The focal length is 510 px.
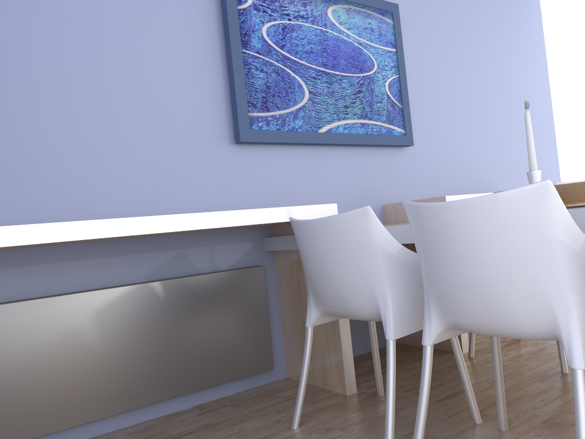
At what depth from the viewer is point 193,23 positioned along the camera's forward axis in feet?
7.98

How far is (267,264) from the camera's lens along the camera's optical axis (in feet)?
8.42

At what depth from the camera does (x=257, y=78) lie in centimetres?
254

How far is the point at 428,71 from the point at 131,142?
2135 mm

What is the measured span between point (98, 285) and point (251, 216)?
2.31ft

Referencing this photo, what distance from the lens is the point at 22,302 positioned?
1.85 m

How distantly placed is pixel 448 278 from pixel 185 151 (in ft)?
4.73

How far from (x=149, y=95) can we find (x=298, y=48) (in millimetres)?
872

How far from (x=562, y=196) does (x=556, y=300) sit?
2.11ft

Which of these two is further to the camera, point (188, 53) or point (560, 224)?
point (188, 53)

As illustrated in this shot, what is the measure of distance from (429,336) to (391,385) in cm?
22

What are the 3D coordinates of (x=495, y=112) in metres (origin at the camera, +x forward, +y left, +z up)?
(3.85, -1.54, 0.81)

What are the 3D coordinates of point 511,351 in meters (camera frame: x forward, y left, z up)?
(2.62, -1.13, -0.68)

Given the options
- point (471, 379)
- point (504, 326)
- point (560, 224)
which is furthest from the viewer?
point (471, 379)

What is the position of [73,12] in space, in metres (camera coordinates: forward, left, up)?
(2.11, 0.91, 0.86)

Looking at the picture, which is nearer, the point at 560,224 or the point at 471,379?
the point at 560,224

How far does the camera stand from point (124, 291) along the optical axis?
2.06m

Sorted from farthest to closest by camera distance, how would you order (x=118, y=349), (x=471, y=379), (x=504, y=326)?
(x=471, y=379) > (x=118, y=349) > (x=504, y=326)

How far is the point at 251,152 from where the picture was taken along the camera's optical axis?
2.57 meters

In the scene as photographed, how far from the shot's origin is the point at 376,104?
3.02m

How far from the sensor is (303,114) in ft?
8.83

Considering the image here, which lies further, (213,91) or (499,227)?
(213,91)

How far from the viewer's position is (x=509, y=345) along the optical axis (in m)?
2.75
